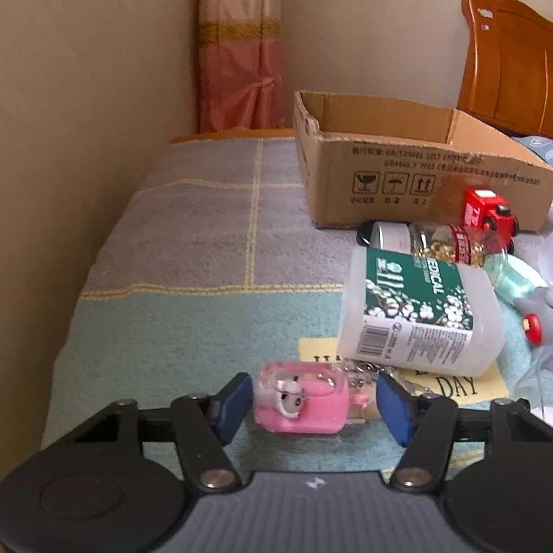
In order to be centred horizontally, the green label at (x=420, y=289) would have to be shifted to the left.
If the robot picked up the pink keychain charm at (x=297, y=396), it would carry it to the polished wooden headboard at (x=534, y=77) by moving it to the right in the frame.
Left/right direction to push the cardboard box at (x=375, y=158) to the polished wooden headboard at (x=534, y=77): right.
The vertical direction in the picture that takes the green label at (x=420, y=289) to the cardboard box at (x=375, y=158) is up.
